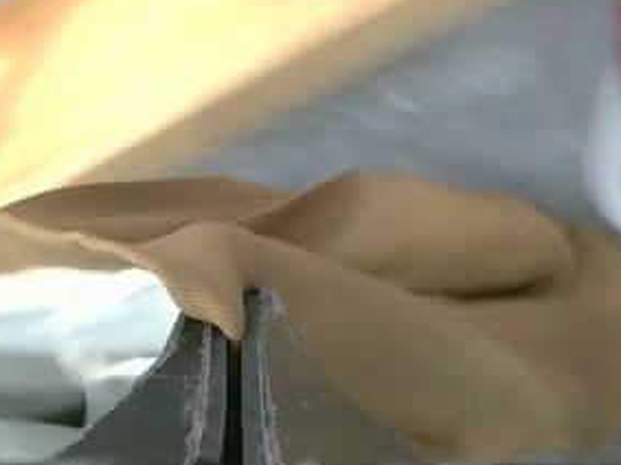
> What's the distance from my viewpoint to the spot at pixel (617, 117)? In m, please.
approx. 0.405 metres
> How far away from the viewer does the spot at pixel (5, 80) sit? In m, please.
approx. 0.803 metres
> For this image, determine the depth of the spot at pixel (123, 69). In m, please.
approx. 0.730 metres
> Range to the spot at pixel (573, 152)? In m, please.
approx. 0.523 metres
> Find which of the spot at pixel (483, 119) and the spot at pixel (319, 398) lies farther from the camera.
the spot at pixel (483, 119)
